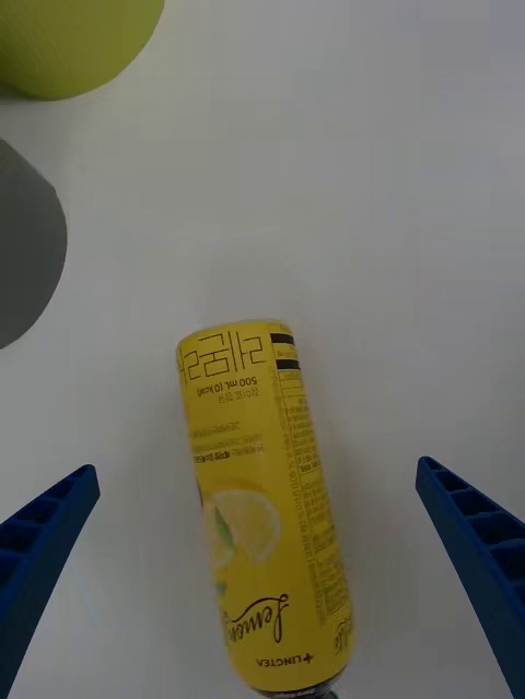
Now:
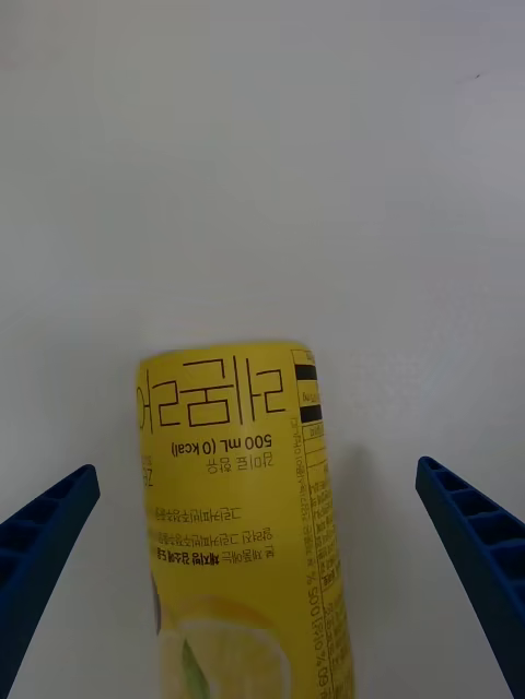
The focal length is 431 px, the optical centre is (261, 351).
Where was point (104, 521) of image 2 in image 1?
[170, 464]
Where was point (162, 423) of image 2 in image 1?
[191, 377]
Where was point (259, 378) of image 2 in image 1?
[246, 342]
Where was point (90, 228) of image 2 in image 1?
[143, 267]
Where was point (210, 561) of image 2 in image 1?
[225, 456]
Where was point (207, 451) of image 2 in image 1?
[217, 390]
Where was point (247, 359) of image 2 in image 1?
[237, 332]
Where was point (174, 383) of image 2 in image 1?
[195, 352]
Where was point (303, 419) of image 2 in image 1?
[279, 367]
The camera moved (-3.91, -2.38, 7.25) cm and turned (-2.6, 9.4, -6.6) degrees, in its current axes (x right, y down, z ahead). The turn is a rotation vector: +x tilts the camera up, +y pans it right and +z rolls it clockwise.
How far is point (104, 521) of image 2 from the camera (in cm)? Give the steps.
Same point in image 1: (170, 464)
Lens distortion: small
Without the rotation = (170, 464) rotated by (2.6, -9.4, 6.6) degrees = (82, 433)
Shift in y = 433 - 521 = -88 px
Pixels from centre = 433 - 351 = 82 px
Depth = (focal length * move down - pixels from centre * move ahead) / shift = (431 * (-2.38) - 82 * 7.25) / (-88) = (-1025.78 - 594.5) / (-88) = -1620.28 / (-88) = 18.4 cm
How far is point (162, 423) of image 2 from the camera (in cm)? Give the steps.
Same point in image 1: (191, 377)
Lens distortion: small
Without the rotation = (191, 377) rotated by (2.6, -9.4, 6.6) degrees = (115, 345)
Shift in y = 345 - 423 = -78 px
Pixels from centre = 345 - 351 = -6 px
Depth = (focal length * move down - pixels from centre * move ahead) / shift = (431 * (-2.38) - (-6) * 7.25) / (-78) = (-1025.78 - (-43.5)) / (-78) = -982.28 / (-78) = 12.6 cm
